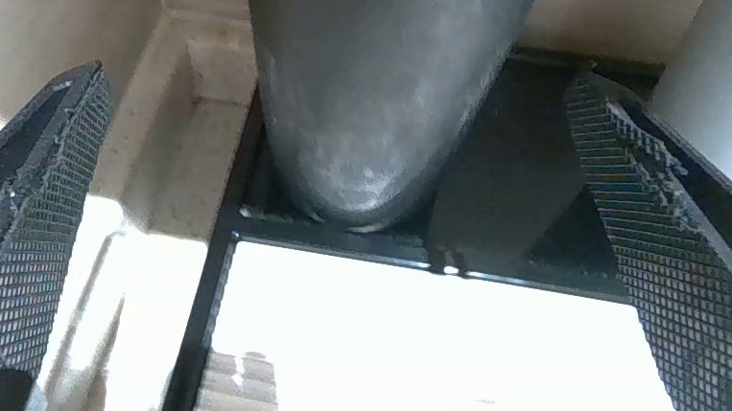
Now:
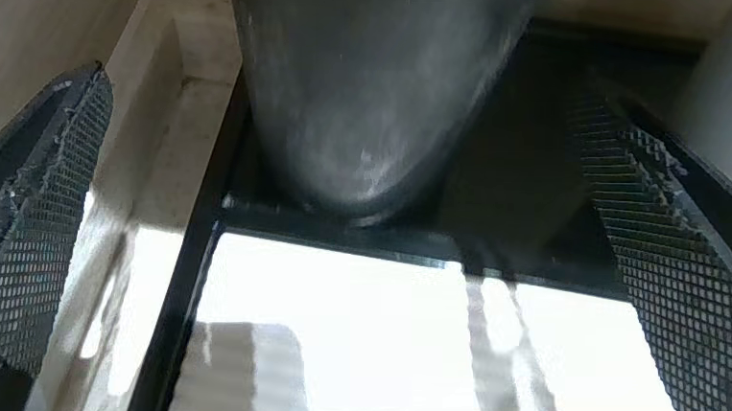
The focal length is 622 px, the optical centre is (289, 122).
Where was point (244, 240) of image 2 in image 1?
[258, 248]
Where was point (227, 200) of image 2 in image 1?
[244, 211]
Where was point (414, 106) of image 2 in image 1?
[409, 131]
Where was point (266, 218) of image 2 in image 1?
[278, 227]
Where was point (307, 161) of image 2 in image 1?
[317, 176]
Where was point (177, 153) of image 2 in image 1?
[190, 169]
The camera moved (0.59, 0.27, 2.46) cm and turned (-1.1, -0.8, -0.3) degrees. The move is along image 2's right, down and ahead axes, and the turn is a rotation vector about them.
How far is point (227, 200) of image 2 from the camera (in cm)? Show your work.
Same point in image 1: (244, 211)
Lens distortion: small
Without the rotation = (244, 211) rotated by (1.1, 0.8, 0.3) degrees = (252, 199)
Parallax in x = 252 - 227 = 25 px
Pixels from centre = 252 - 289 = -37 px
Depth = (focal length * move right - pixels from centre * move ahead) / parallax = (622 * 0.59 - (-37) * 2.46) / 25 = (366.98 - (-91.02)) / 25 = 458 / 25 = 18.3 cm
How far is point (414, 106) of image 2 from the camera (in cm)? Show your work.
Same point in image 1: (409, 131)
Lens distortion: small
Without the rotation = (409, 131) rotated by (1.1, 0.8, 0.3) degrees = (418, 120)
Parallax in y = 120 - 106 = 14 px
Pixels from centre = 120 - 122 = -2 px
Depth = (focal length * move down - pixels from centre * move ahead) / parallax = (622 * 0.27 - (-2) * 2.46) / 14 = (167.94 - (-4.92)) / 14 = 172.86 / 14 = 12.3 cm
